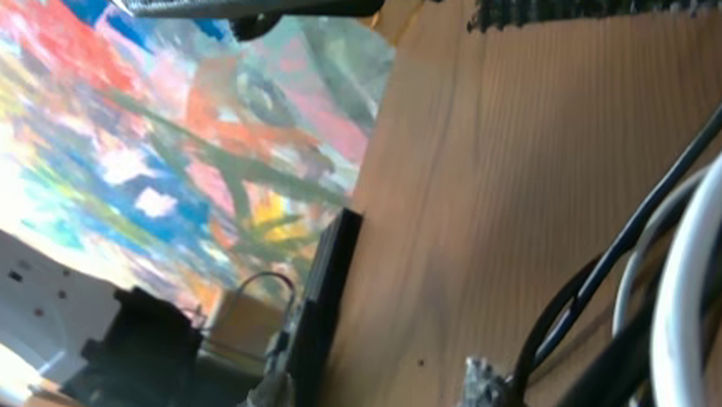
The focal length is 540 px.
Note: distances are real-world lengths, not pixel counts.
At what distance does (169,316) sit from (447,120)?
0.257 meters

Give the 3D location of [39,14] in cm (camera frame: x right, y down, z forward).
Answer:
(-55.5, -32.6, 94.4)

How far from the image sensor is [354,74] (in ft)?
2.934

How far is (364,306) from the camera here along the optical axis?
1.334 feet

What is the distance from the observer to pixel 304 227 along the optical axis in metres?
1.289

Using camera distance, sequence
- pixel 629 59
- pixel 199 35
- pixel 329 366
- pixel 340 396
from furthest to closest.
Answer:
1. pixel 199 35
2. pixel 329 366
3. pixel 340 396
4. pixel 629 59

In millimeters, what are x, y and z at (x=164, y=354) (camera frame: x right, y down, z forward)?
(-144, 111, 392)

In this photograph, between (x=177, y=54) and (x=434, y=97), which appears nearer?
(x=434, y=97)

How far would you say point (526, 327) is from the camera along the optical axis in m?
0.211

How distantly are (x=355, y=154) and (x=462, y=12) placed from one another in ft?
1.791

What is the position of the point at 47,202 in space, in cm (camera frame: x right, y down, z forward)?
(-84.4, -0.1, 145.8)

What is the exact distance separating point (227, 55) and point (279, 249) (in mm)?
593

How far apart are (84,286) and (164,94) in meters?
0.734

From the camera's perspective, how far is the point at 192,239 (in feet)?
4.751

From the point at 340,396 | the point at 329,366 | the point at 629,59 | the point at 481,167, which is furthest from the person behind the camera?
the point at 329,366

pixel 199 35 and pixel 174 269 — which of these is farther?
pixel 174 269

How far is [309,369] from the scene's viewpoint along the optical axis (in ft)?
1.412

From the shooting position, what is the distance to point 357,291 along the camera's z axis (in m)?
0.440

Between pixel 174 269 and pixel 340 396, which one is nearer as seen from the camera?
pixel 340 396

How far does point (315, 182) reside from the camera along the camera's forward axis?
3.757 feet

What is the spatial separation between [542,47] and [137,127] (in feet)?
3.264

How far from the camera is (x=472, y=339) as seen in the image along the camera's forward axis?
24.3 centimetres

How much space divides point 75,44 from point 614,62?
0.997 metres
